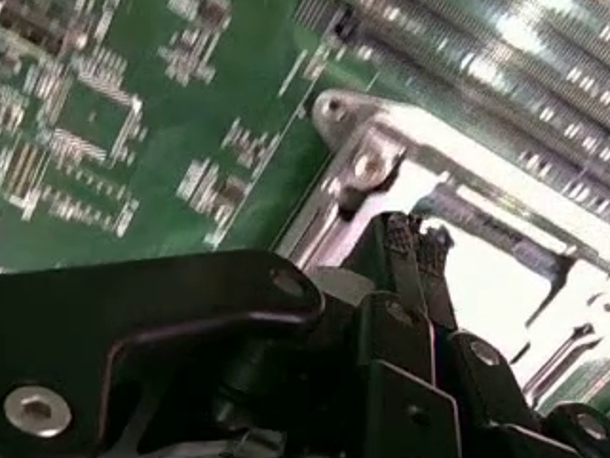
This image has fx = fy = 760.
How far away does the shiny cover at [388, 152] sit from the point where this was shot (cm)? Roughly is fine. 17 cm, roughly.
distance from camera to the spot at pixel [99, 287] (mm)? That's 94 mm.
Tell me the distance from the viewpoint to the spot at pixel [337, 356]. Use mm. The camera is 113 mm from the spot at pixel [337, 356].
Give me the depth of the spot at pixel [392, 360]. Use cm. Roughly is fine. Estimated at 11 cm.
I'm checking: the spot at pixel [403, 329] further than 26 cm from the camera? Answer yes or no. No
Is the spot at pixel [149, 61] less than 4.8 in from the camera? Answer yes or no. No
